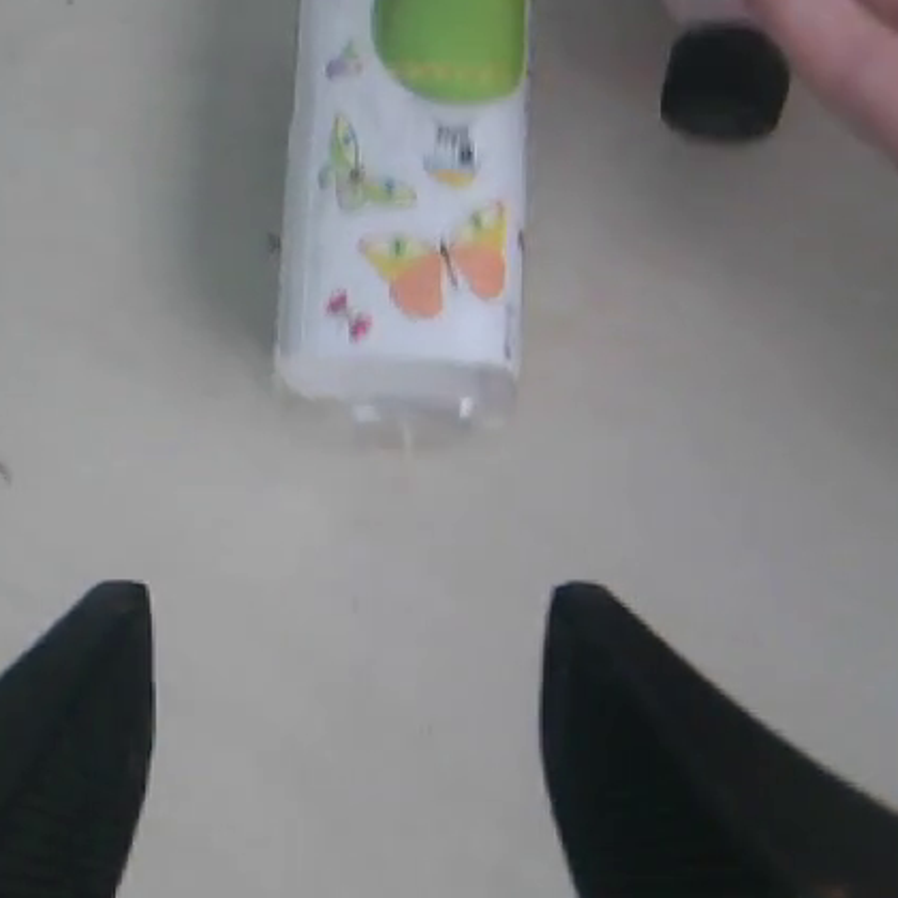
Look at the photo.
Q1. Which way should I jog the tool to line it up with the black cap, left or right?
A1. Right

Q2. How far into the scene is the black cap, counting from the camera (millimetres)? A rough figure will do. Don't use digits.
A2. Two hundred sixty-four millimetres

